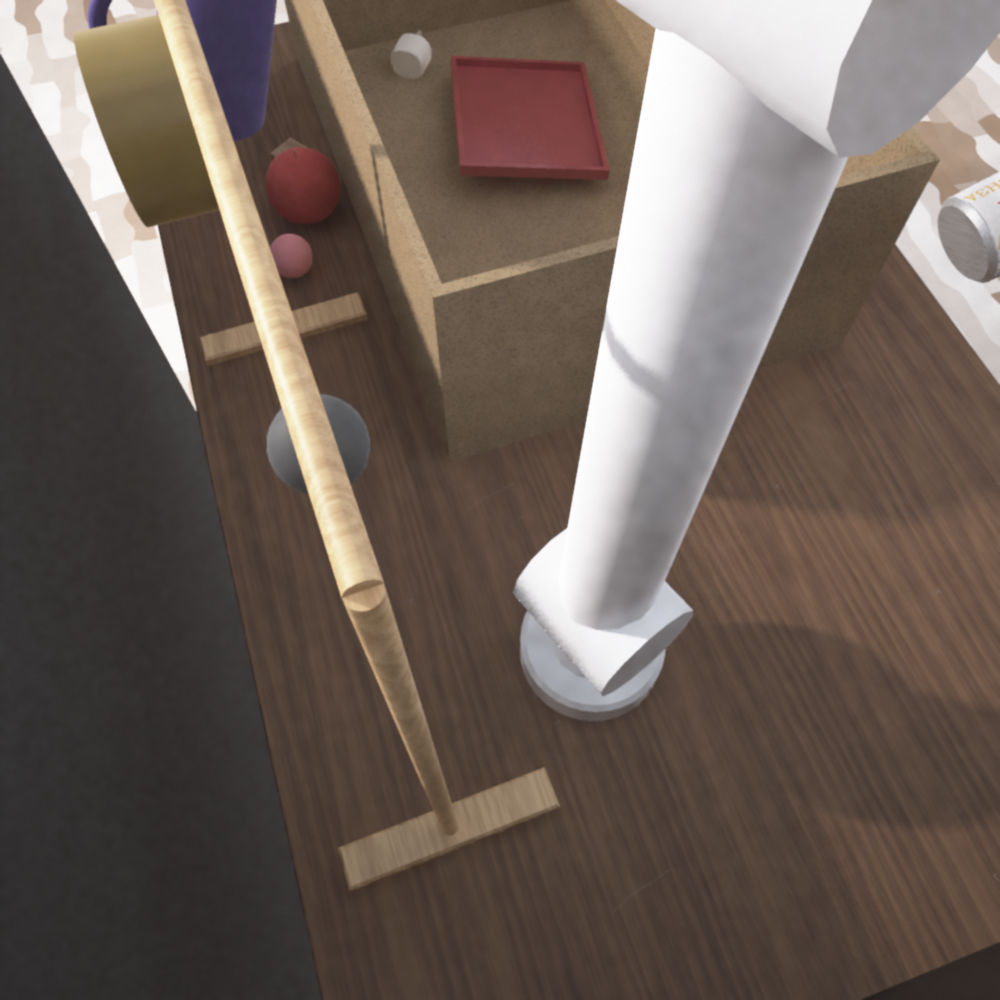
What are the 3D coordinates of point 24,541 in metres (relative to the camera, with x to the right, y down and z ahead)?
(-0.360, 0.031, 0.671)

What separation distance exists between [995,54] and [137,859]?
2.560 meters

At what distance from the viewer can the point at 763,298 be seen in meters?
0.306

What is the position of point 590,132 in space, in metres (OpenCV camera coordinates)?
(0.100, -0.405, 0.977)

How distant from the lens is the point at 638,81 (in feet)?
3.415

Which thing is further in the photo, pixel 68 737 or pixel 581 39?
pixel 581 39

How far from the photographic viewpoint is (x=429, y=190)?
958mm

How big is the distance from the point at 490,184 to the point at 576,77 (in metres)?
0.196

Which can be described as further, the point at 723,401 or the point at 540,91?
the point at 540,91

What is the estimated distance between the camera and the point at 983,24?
8.88 inches

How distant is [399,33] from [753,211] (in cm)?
96.0

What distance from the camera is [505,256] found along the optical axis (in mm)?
912

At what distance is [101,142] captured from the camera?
6.813 ft

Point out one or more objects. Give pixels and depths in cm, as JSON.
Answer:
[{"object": "charger", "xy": [411, 56], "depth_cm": 101.5}, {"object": "tray", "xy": [526, 119], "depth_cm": 98.0}]

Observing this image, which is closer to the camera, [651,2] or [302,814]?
[651,2]

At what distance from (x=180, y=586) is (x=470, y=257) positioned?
0.567 m

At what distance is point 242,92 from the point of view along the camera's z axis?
0.534 meters

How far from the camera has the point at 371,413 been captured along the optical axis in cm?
82.5
